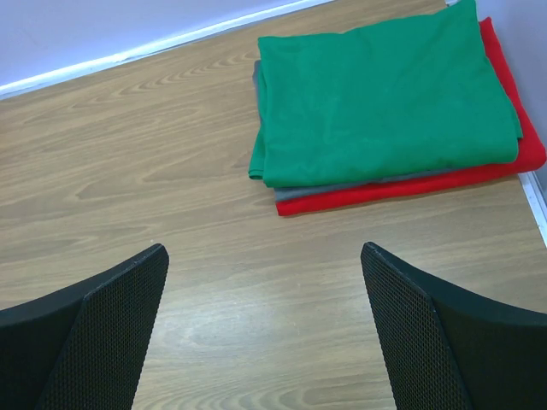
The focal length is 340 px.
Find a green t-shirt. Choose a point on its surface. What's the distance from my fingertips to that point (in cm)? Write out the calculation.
Where the fingertips would meet: pixel (262, 251), depth ≈ 14.9 cm
Green t-shirt: pixel (394, 97), depth ≈ 34.4 cm
Forward = object depth - fingertip depth = 34.4 - 14.9 = 19.5 cm
Right of the fingertips ≈ 12.8 cm
Down from the fingertips ≈ -13.2 cm
Straight-line distance = √(forward² + right² + down²) = √(19.5² + 12.8² + (-13.2)²) = 26.8 cm
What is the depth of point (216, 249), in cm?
39.7
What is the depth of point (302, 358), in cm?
33.2
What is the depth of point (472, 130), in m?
0.30
